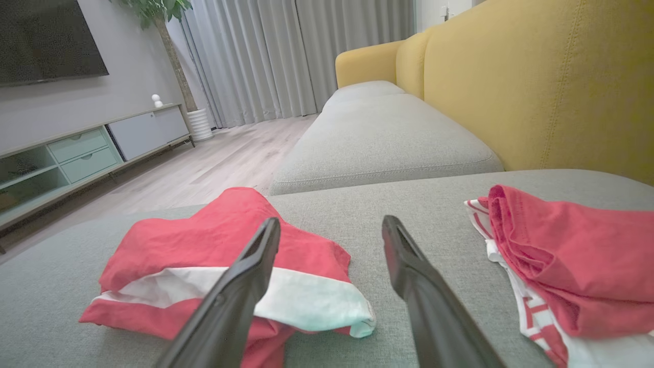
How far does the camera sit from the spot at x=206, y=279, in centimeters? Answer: 16.8
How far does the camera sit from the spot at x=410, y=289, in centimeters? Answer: 7.7
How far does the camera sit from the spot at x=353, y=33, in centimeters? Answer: 310.3
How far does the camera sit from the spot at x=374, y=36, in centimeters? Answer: 308.9
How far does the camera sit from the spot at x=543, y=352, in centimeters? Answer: 15.3
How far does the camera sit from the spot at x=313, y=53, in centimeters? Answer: 325.9
